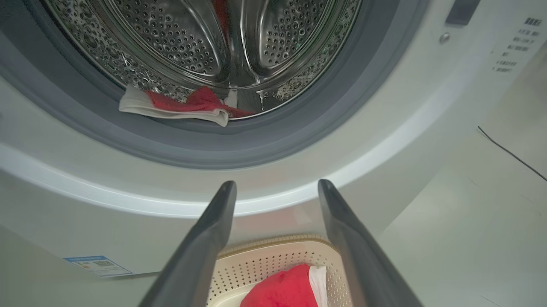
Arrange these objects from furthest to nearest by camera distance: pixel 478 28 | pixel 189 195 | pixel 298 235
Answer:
pixel 298 235
pixel 189 195
pixel 478 28

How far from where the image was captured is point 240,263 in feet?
0.999

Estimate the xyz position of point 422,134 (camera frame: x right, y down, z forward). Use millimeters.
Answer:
(136, -28, 186)

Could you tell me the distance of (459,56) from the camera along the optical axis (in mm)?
148

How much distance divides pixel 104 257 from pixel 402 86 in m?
0.409

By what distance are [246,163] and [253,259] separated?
17.5 cm

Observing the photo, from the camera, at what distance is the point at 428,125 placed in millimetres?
180

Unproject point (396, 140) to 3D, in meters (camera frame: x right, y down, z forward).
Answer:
(0.117, -0.024, 0.195)

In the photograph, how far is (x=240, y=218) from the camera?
25.4 cm

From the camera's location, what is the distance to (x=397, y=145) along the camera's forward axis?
0.642 feet

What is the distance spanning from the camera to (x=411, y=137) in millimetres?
189

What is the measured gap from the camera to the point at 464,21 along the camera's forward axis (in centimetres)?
13.1

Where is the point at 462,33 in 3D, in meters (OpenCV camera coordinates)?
(0.132, -0.093, 0.136)

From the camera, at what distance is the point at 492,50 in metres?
0.141

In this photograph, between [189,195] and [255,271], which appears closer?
[189,195]

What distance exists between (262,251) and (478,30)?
0.317 metres

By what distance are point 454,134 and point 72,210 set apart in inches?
14.84

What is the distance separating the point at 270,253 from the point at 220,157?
179 mm

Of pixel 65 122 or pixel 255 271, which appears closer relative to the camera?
pixel 65 122

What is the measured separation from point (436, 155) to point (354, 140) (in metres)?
0.099

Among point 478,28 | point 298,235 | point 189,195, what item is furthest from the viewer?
point 298,235

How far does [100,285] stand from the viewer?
0.357 meters

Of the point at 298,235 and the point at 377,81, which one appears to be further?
the point at 298,235
